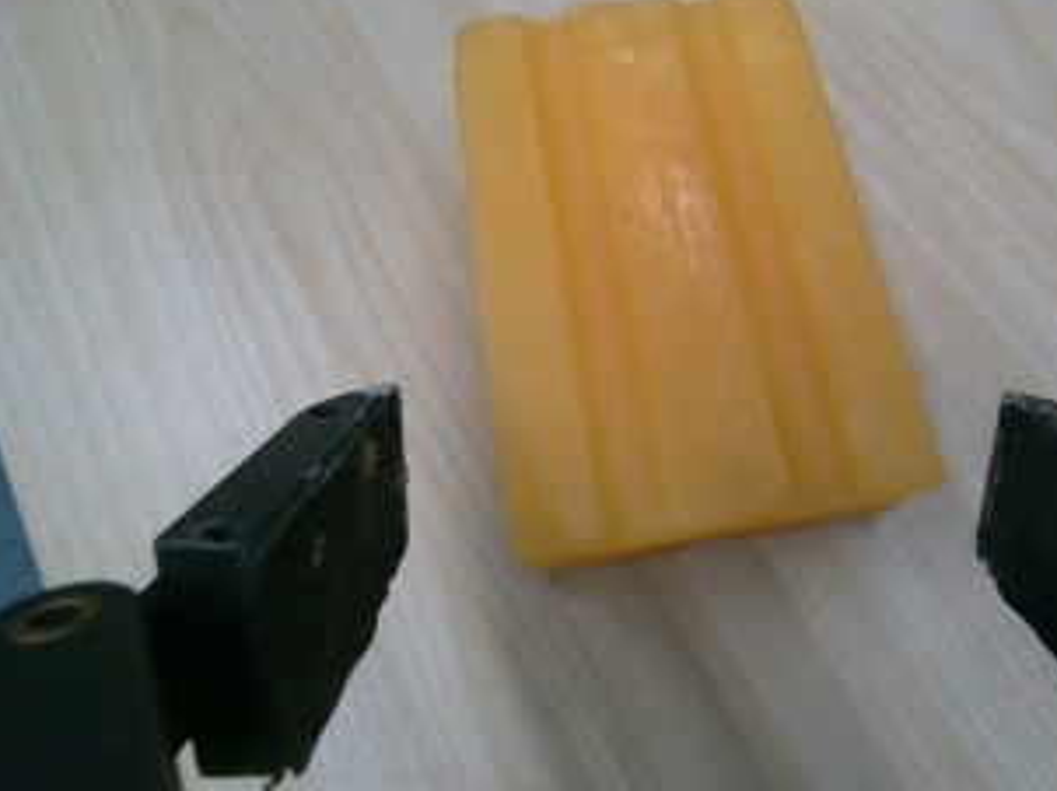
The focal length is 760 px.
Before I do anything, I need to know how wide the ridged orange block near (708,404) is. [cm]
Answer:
7.2
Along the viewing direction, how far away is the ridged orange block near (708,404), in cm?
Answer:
13.0
